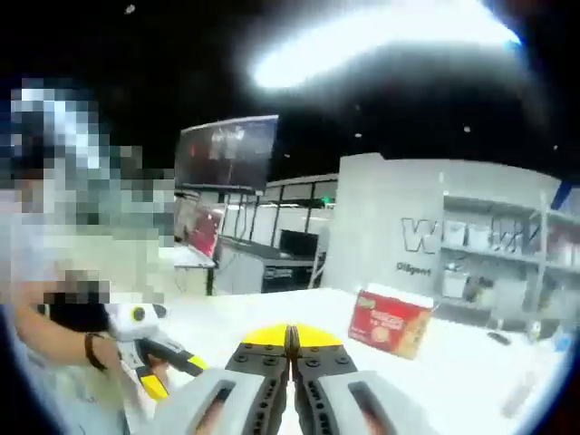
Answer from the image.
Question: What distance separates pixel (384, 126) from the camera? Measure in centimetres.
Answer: I'd estimate 196.0 centimetres.

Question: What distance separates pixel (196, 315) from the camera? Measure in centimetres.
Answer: I'd estimate 49.9 centimetres.

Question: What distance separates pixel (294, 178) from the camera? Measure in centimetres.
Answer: I'd estimate 456.8 centimetres.

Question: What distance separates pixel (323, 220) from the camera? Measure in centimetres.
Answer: I'd estimate 396.2 centimetres.

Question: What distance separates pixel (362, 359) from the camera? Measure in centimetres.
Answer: I'd estimate 41.4 centimetres.

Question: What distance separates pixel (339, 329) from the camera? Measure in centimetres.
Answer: I'd estimate 61.2 centimetres.

